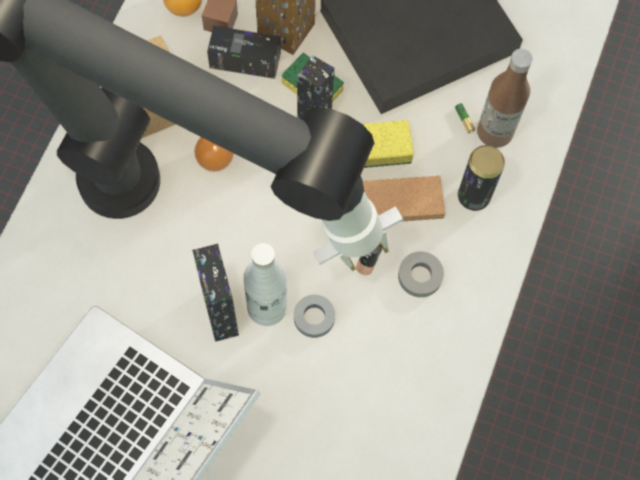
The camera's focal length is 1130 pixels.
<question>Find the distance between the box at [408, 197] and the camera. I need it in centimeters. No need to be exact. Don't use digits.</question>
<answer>one hundred seventy-five centimetres</answer>
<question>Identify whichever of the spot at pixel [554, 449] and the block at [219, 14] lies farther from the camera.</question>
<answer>the spot at pixel [554, 449]</answer>
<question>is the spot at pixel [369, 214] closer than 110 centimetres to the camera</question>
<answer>no</answer>
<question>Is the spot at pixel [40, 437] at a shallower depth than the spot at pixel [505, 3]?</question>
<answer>yes</answer>
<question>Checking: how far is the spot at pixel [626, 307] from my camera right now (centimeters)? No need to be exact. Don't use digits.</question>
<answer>two hundred forty-six centimetres</answer>
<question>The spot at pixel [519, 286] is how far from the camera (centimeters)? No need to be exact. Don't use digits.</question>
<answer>one hundred seventy-three centimetres</answer>
